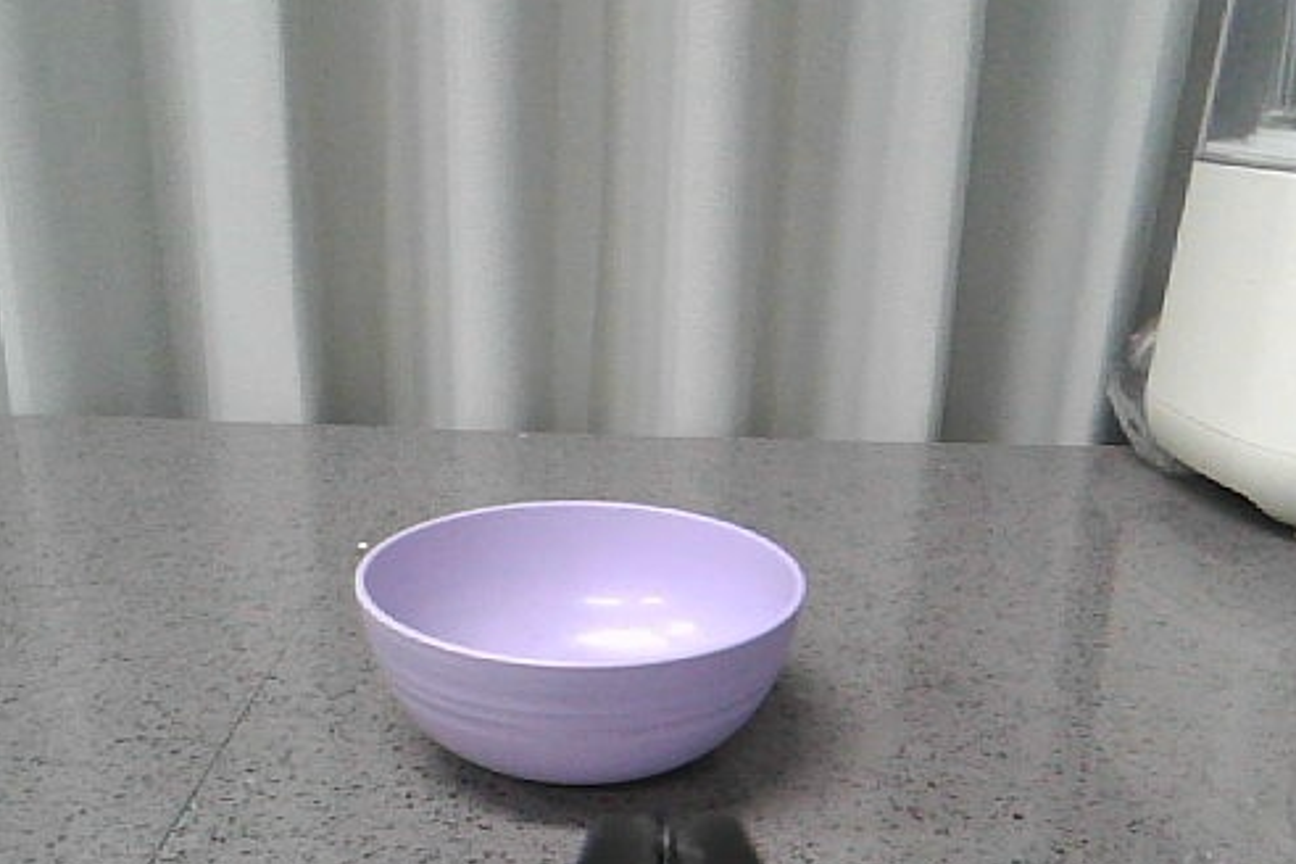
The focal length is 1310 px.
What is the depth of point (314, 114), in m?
0.721
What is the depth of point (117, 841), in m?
0.355
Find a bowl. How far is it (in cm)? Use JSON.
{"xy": [575, 641], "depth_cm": 44.3}
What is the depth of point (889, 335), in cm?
78.1
